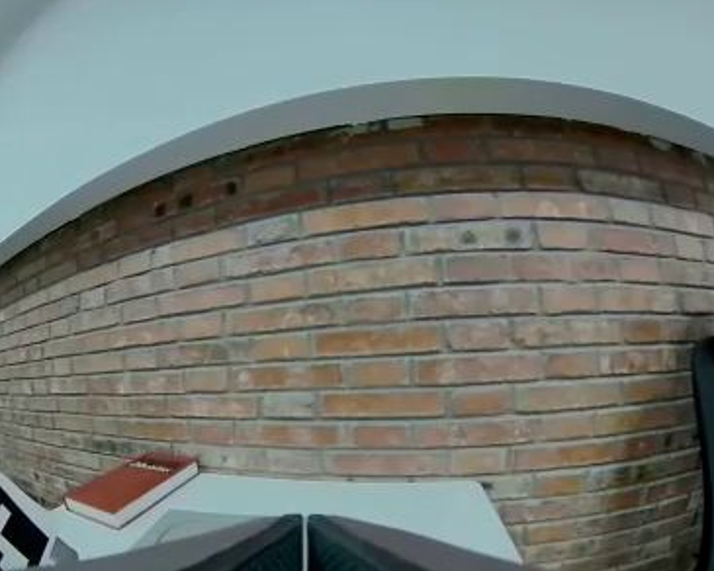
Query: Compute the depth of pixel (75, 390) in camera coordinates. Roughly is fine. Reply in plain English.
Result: Roughly 561mm from the viewpoint.
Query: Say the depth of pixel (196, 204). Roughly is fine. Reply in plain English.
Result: I'd say 588mm.
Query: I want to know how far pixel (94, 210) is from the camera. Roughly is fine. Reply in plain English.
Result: It's roughly 627mm from the lens.
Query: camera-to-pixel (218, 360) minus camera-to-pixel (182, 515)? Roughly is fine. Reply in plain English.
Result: Close to 253mm.
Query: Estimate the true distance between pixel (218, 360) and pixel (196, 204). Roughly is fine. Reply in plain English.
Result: Roughly 340mm.
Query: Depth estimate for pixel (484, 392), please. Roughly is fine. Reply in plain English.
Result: 480mm or so.
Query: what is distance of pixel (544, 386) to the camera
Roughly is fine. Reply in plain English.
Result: It's about 469mm away.
